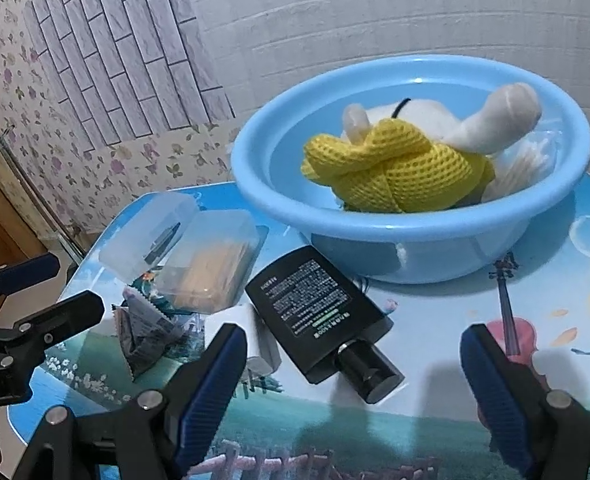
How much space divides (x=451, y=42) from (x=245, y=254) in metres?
0.614

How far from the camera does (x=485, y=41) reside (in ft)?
1.830

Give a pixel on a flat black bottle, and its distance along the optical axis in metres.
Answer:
(321,311), 0.211 metres

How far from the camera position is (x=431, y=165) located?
0.143 meters

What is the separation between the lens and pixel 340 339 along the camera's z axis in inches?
7.56

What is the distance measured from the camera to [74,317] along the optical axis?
152mm

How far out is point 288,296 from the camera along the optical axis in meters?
0.228

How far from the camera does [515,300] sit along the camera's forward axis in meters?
0.195

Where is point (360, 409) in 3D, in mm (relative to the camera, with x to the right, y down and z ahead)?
(34, 96, 182)

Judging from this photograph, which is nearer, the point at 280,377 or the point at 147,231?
the point at 280,377

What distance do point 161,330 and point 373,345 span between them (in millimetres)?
154

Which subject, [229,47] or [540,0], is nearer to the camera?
[540,0]

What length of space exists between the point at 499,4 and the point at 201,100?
2.388ft

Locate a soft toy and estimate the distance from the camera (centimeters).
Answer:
[416,167], 14.3 centimeters

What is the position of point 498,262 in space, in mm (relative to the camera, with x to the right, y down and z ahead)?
(142, 17, 220)

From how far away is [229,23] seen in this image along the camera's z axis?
67.3 centimetres

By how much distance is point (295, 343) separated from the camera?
20.2cm

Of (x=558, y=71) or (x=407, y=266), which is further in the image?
(x=558, y=71)

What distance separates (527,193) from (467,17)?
24.51 inches
